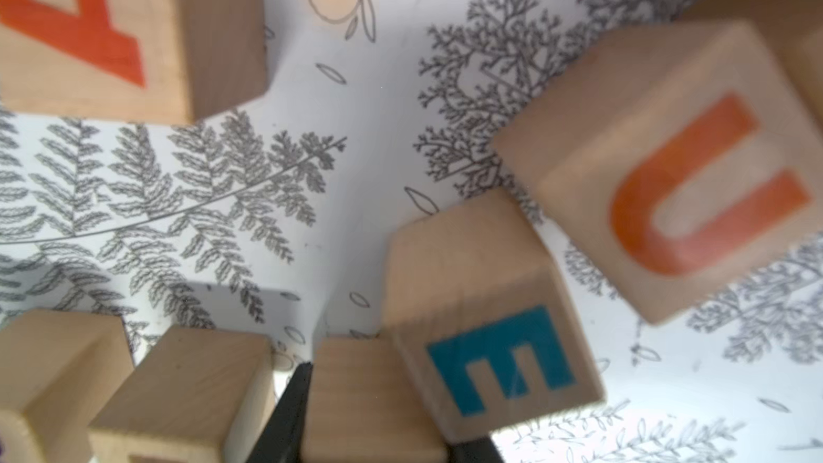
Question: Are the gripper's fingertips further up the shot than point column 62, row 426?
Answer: Yes

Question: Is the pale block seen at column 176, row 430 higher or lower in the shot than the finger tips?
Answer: Lower

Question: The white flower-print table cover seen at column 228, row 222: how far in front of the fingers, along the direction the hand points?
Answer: 1.2 centimetres

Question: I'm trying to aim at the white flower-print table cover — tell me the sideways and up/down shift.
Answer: Left 3.6 centimetres and up 3.9 centimetres

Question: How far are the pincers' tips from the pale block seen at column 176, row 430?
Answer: 4.6 centimetres

